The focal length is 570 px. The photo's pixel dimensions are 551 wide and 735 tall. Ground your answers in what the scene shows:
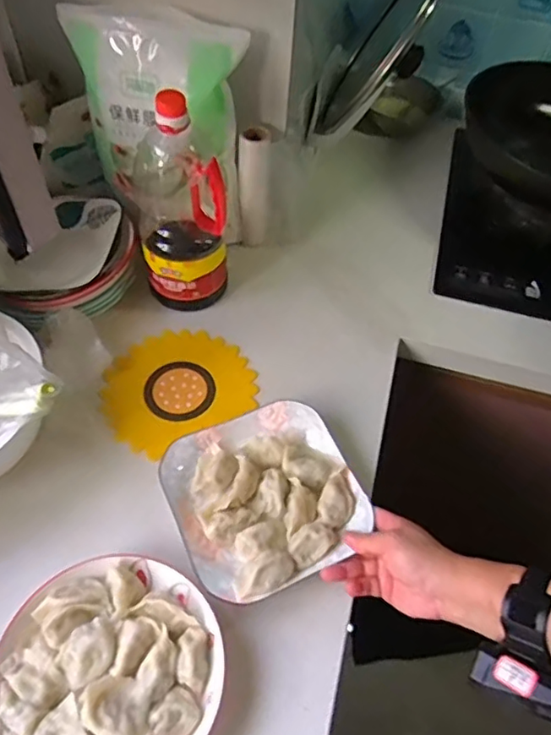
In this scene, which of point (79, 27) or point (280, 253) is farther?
point (280, 253)

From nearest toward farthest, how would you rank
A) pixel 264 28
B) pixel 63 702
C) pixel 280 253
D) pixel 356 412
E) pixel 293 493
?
pixel 63 702, pixel 293 493, pixel 264 28, pixel 356 412, pixel 280 253

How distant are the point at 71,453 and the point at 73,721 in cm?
27.5

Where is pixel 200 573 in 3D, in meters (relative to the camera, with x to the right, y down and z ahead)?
(-0.072, 0.198, 0.552)

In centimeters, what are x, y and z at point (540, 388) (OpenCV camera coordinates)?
(36.0, 2.8, 77.9)

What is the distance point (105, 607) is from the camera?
20.96 inches

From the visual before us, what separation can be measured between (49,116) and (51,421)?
40.5 centimetres

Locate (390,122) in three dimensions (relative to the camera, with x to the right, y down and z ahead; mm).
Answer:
(201, -430, 1004)

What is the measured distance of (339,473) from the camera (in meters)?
0.622

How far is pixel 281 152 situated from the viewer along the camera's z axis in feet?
2.490

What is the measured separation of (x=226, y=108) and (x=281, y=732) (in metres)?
0.666

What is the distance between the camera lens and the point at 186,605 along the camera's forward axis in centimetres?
54.6

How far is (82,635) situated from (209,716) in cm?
13.1

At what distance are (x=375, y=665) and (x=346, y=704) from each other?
0.337 ft

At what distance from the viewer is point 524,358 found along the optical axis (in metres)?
0.764

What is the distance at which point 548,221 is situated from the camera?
34.57 inches

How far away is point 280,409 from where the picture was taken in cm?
66.1

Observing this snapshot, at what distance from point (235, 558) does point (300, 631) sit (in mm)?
94

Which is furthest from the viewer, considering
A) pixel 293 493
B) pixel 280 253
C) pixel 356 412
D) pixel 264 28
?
pixel 280 253

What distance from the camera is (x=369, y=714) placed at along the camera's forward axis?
1193mm

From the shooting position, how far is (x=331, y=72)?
3.371 feet

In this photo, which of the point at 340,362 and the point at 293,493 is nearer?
the point at 293,493

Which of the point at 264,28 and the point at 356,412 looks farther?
the point at 356,412
